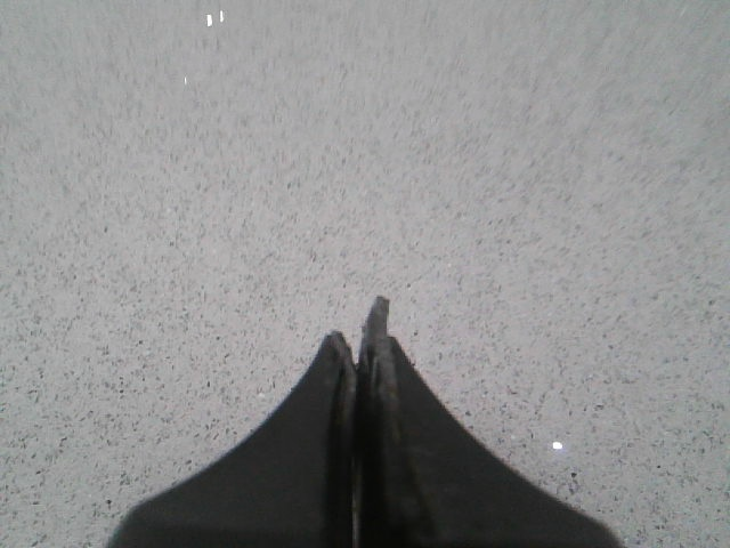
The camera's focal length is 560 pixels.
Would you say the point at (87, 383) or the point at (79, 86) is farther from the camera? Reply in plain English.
The point at (79, 86) is the farther one.

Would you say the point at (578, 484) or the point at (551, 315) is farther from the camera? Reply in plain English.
The point at (551, 315) is the farther one.

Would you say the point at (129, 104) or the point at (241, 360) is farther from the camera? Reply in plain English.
The point at (129, 104) is the farther one.

